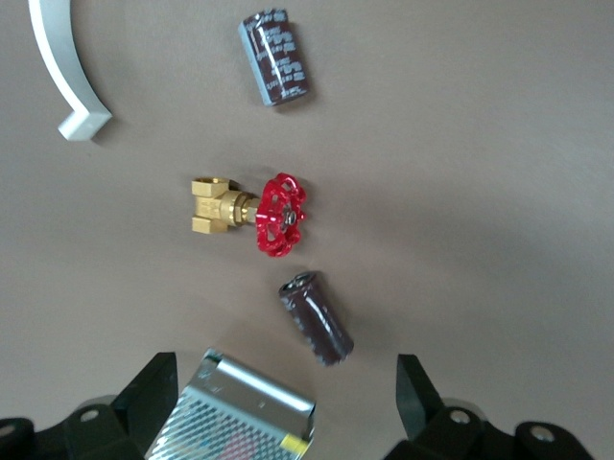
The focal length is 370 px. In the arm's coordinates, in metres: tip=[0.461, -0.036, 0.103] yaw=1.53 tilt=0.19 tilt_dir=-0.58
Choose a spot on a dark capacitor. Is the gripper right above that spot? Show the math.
Dark capacitor: pixel (317, 318)
Where the gripper would land: (307, 294)
Gap right in the image ≈ 0.007 m
Gap up in the image ≈ -0.018 m
Image right, in the arm's axes = (cos(yaw), sin(yaw)) = (cos(1.53), sin(1.53)) = (0.041, 0.999)
Image up, in the arm's axes = (-sin(yaw), cos(yaw)) = (-0.999, 0.041)
Move = gap right × image right + gap up × image up = 0.007 × (0.041, 0.999) + (-0.018) × (-0.999, 0.041) = (0.018, 0.006) m
New position = tip + move = (0.461, -0.036) + (0.018, 0.006) = (0.479, -0.030) m
Length of the move = √(0.018² + 0.006²) = 0.019 m
Lined up (within 0.02 m)? 0.019 < 0.02, so yes
